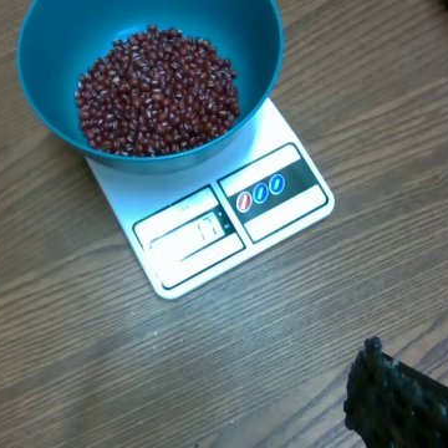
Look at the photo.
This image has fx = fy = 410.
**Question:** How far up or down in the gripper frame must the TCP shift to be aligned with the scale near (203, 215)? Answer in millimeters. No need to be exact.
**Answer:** down by 56 millimeters

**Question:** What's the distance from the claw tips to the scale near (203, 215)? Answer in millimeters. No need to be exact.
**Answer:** 215 millimeters

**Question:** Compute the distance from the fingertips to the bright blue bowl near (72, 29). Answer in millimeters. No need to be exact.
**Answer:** 279 millimeters

